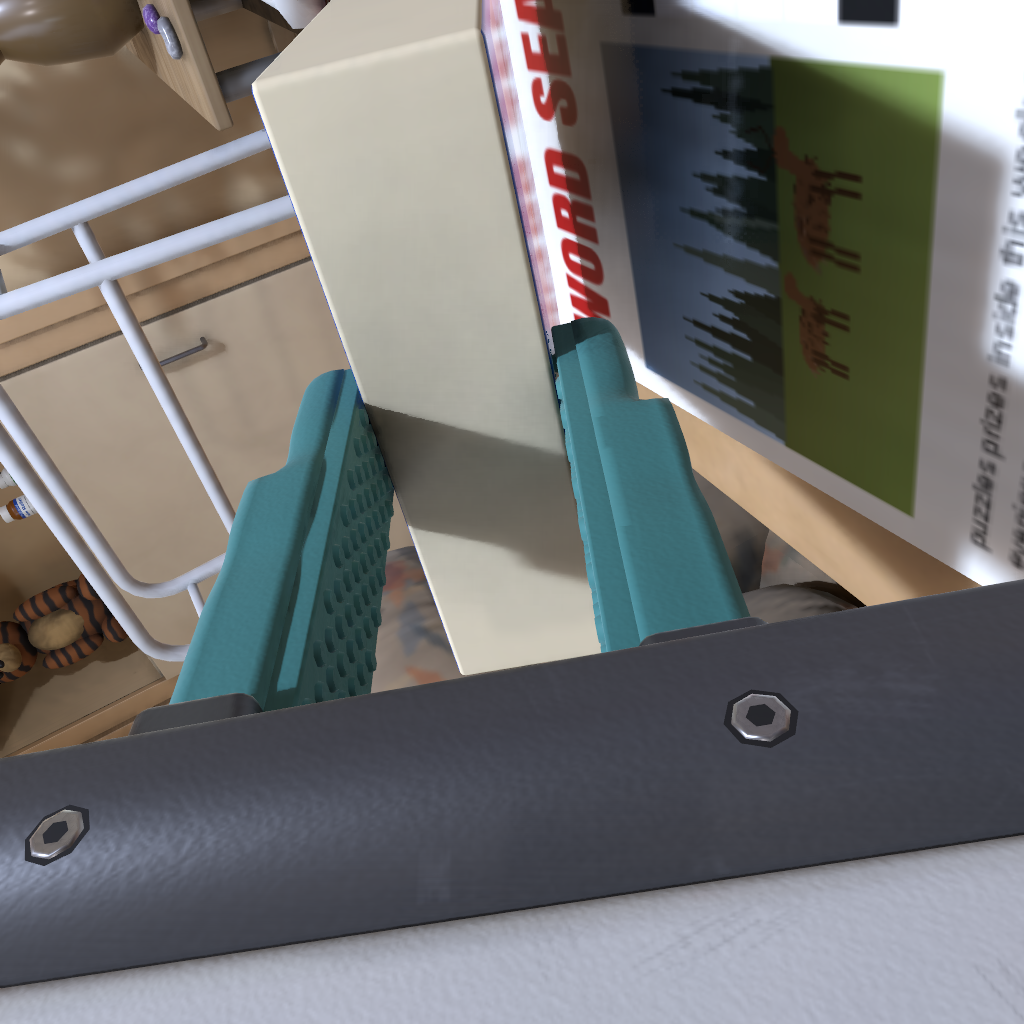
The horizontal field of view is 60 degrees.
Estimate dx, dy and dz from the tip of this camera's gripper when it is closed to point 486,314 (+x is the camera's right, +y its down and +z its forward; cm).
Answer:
(0.3, -0.9, -2.2)

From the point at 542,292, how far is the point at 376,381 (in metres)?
0.034

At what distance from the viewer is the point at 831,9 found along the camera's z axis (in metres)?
0.186

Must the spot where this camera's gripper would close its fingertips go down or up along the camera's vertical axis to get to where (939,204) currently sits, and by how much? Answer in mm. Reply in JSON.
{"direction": "up", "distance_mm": 44}

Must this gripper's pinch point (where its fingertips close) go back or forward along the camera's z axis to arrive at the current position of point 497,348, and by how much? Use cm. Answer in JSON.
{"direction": "back", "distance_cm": 1.9}

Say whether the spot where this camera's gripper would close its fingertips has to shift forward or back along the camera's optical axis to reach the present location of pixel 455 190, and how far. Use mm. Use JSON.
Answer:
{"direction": "back", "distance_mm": 33}

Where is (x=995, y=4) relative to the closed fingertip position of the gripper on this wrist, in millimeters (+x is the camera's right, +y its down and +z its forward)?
(92, -69, 5)

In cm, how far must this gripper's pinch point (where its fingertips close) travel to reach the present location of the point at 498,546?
2.6

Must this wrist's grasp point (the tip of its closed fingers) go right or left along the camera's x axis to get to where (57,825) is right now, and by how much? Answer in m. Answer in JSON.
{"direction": "left", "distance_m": 0.026}

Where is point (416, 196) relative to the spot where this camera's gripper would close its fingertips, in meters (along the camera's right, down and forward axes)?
(-0.006, -0.022, -0.033)

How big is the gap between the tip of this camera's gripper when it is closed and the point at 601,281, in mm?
193

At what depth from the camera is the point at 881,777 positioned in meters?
0.054

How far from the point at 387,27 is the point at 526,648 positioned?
0.106 meters

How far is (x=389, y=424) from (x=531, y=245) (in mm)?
35

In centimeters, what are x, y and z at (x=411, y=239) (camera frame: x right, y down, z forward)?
(-1.4, -3.7, 12.2)

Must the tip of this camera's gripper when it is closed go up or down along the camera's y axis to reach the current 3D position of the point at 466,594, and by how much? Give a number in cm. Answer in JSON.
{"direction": "down", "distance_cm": 3.5}

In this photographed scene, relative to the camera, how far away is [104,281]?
3.019 ft

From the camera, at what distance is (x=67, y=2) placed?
3.425 ft

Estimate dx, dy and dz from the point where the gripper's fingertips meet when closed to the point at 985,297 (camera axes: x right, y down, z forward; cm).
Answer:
(10.5, -2.5, 3.3)

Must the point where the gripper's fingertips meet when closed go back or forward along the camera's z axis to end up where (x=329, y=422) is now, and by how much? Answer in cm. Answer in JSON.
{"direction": "back", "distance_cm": 1.9}
